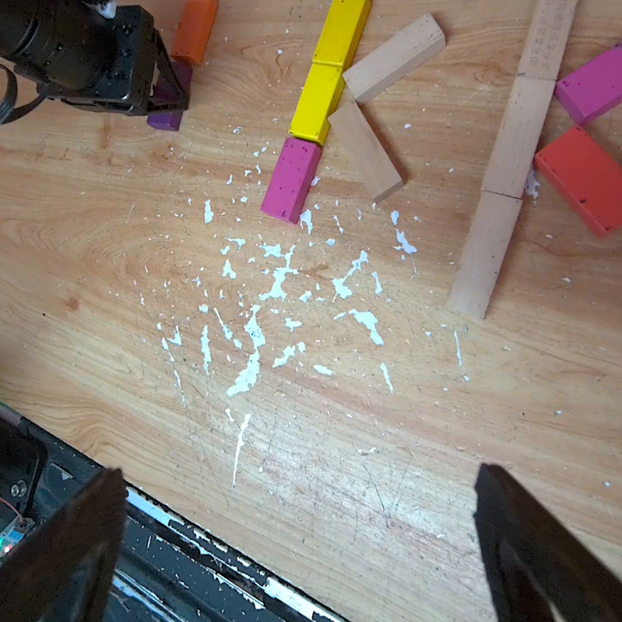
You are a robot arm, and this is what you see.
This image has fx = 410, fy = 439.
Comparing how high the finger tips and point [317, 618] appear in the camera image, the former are higher.
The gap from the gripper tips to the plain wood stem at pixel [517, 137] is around 0.255 metres.
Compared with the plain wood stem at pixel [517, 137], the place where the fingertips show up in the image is lower.
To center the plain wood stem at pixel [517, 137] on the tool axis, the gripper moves 0.138 metres to the right and 0.031 metres up.
